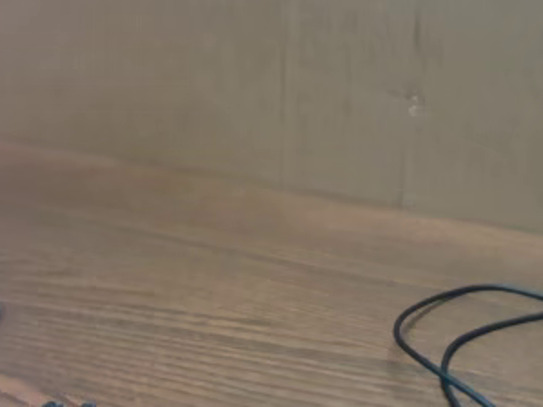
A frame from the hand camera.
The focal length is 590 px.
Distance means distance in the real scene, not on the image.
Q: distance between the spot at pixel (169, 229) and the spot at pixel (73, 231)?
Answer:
3.5 inches
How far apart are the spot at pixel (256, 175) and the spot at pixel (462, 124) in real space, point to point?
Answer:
10.1 inches
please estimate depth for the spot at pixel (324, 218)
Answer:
24.6 inches
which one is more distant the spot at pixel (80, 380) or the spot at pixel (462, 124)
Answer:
The spot at pixel (462, 124)
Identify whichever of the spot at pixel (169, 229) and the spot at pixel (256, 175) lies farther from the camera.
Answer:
The spot at pixel (256, 175)
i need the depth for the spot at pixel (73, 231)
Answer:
23.9 inches
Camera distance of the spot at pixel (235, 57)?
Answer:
27.1 inches
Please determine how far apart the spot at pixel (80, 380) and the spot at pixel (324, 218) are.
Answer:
11.9 inches
